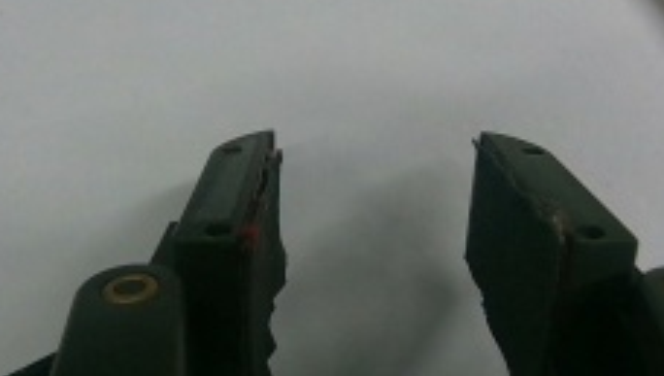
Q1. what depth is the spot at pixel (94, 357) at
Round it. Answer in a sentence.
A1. The spot at pixel (94, 357) appears at a camera distance of 0.06 m.

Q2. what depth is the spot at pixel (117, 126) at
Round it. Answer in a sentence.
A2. The spot at pixel (117, 126) appears at a camera distance of 0.15 m.

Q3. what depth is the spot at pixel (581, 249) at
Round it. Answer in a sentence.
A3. The spot at pixel (581, 249) appears at a camera distance of 0.07 m.

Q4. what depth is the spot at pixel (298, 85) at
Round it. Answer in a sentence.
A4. The spot at pixel (298, 85) appears at a camera distance of 0.15 m.

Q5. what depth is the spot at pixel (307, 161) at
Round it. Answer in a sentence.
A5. The spot at pixel (307, 161) appears at a camera distance of 0.14 m.

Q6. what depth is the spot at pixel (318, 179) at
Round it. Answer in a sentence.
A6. The spot at pixel (318, 179) appears at a camera distance of 0.14 m.

